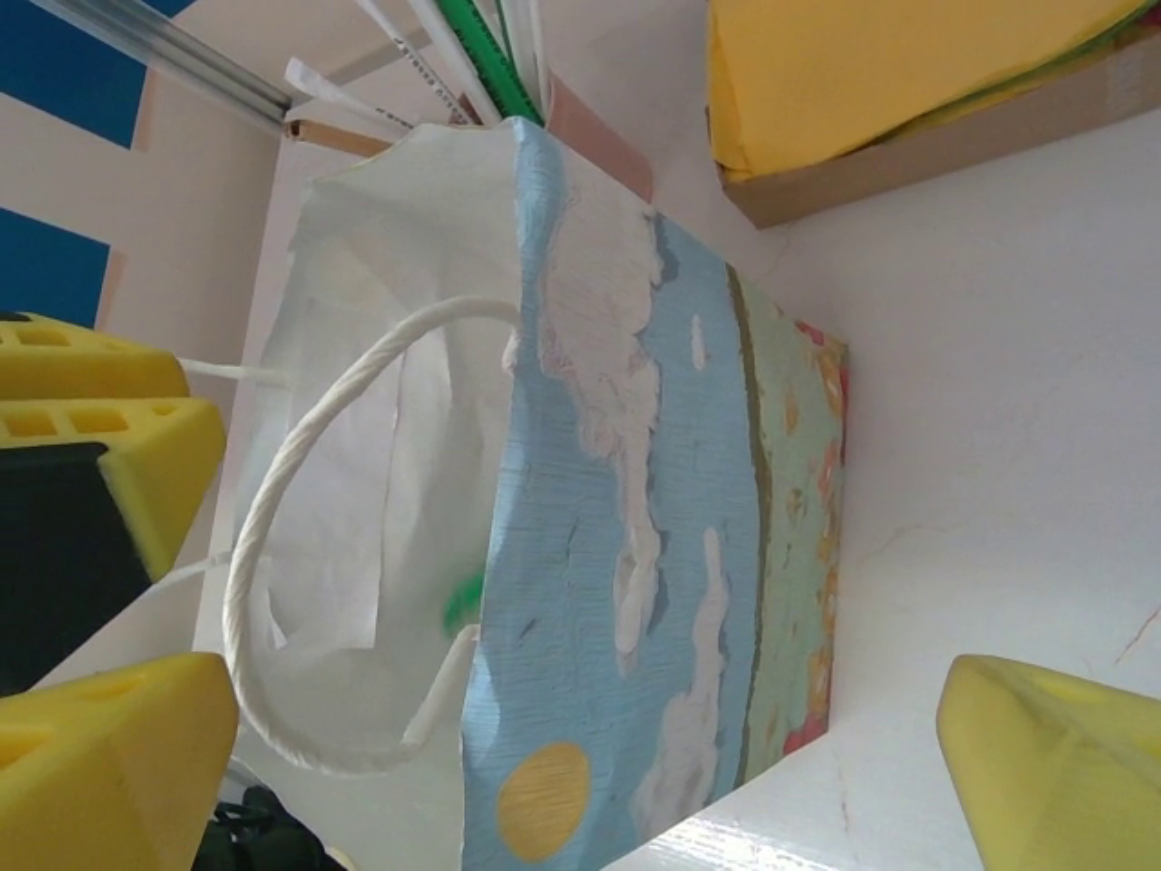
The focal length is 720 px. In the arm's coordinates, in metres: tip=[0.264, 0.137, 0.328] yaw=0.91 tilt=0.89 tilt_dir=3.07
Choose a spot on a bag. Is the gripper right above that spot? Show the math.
Bag: at (646, 652)
Spot straight below the gripper: (952, 630)
Error right in the image ~ -0.054 m
Error up in the image ~ -0.003 m
Image right, in the arm's axes = (cos(yaw), sin(yaw)) = (cos(0.91), sin(0.91)) = (0.614, 0.790)
Image up, in the arm's axes = (-sin(yaw), cos(yaw)) = (-0.790, 0.614)
Move = error right * image right + error up * image up = -0.054 * (0.614, 0.790) + (-0.003) * (-0.790, 0.614) = (-0.031, -0.045) m
Target = tip + move = (0.264, 0.137) + (-0.031, -0.045) = (0.233, 0.092) m
Distance to move = sqrt((-0.031)**2 + (-0.045)**2) = 0.055 m
Lined up (within 0.02 m)? 0.055 >= 0.02, so no
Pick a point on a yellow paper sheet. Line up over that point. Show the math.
Yellow paper sheet: at (811, 77)
Spot straight below the gripper: (952, 630)
Error right in the image ~ -0.029 m
Error up in the image ~ 0.289 m
Image right, in the arm's axes = (cos(yaw), sin(yaw)) = (cos(0.91), sin(0.91)) = (0.614, 0.790)
Image up, in the arm's axes = (-sin(yaw), cos(yaw)) = (-0.790, 0.614)
Move = error right * image right + error up * image up = -0.029 * (0.614, 0.790) + 0.289 * (-0.790, 0.614) = (-0.246, 0.155) m
Target = tip + move = (0.264, 0.137) + (-0.246, 0.155) = (0.018, 0.292) m
Distance to move = sqrt((-0.246)**2 + 0.155**2) = 0.291 m
Lined up already (within 0.02 m)? 0.291 >= 0.02, so no
